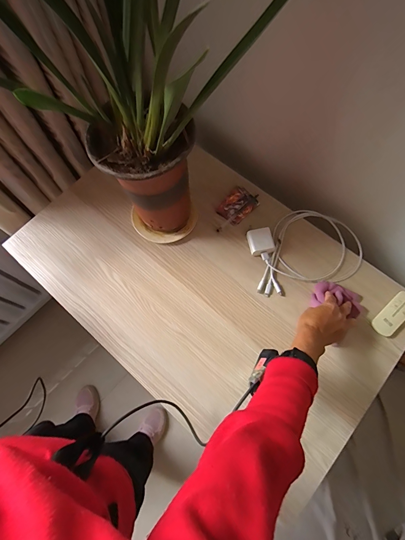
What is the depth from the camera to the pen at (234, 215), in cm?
69.2
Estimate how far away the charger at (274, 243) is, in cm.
65.3
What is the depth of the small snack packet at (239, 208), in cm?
70.1
